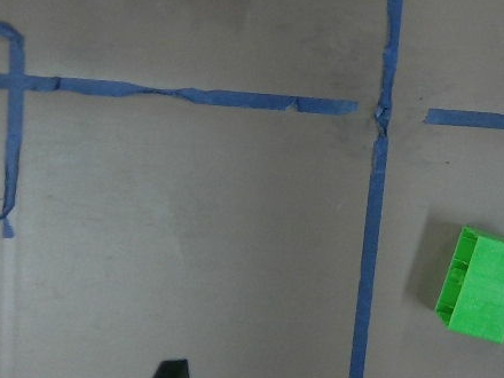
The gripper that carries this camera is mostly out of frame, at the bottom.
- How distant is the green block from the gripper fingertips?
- 0.199 meters
